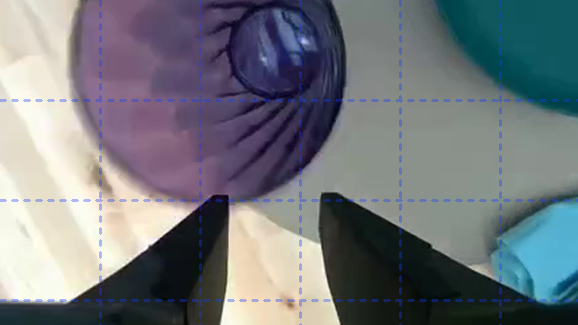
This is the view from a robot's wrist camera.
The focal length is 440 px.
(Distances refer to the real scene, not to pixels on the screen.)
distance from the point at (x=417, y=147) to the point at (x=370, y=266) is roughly 9 inches
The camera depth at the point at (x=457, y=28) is 10 inches.
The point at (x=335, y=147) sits 12 inches from the camera.
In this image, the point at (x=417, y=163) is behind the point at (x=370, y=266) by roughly 8 inches.
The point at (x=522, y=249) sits 11 inches from the camera.
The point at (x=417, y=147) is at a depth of 11 inches.
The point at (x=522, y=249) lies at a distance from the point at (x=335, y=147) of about 5 inches.
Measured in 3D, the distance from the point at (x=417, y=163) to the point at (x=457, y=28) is 3 inches.
